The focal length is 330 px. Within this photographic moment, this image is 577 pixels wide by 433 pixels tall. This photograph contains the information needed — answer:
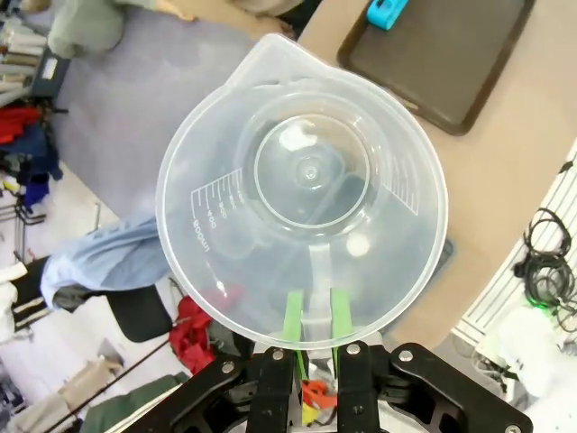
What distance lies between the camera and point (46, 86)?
1.93m

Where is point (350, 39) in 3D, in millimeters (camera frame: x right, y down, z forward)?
(111, -349, 553)

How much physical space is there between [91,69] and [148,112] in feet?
2.49

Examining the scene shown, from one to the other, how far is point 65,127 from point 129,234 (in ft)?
4.91

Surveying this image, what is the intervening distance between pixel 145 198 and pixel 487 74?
6.390 ft

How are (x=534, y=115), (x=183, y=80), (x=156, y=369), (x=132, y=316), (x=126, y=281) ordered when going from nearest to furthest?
(x=534, y=115), (x=126, y=281), (x=132, y=316), (x=183, y=80), (x=156, y=369)

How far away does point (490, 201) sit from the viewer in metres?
0.56

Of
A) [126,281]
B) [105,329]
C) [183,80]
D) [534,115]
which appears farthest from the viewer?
[105,329]

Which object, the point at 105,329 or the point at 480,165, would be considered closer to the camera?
the point at 480,165

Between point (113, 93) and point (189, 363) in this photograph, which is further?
point (113, 93)

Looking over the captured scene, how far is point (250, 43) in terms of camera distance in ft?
5.06

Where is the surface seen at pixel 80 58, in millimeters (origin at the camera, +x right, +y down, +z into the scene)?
(-1644, -1274, 1945)

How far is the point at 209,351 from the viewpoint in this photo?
171.1 cm

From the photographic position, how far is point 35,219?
7.844ft

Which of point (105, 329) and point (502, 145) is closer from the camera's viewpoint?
point (502, 145)

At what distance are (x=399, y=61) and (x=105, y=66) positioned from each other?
2168mm

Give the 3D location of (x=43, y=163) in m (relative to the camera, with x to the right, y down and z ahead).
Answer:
(-2.043, -0.479, 2.121)

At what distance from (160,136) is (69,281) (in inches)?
39.13

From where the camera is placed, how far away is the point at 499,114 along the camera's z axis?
1.698ft

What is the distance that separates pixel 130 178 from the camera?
6.425ft

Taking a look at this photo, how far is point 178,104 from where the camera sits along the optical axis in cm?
174.5

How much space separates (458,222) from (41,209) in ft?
10.72

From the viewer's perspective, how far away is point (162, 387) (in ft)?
3.71
